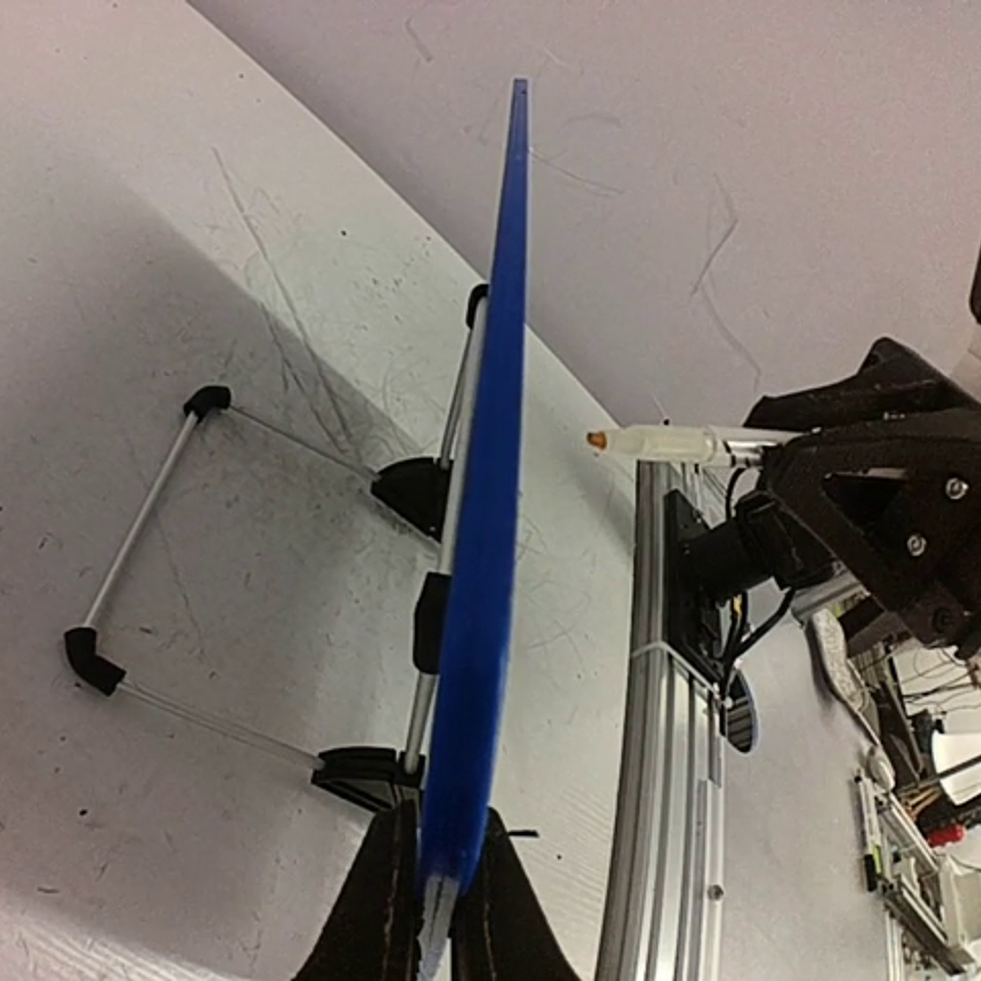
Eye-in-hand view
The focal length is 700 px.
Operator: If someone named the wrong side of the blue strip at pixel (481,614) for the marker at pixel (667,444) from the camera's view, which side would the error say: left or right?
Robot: Left.
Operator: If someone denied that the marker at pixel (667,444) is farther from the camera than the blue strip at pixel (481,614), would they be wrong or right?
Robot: Wrong.
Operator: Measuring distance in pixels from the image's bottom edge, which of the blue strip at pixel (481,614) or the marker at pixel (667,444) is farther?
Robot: The marker.
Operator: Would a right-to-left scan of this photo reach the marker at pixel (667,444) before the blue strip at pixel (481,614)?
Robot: Yes.
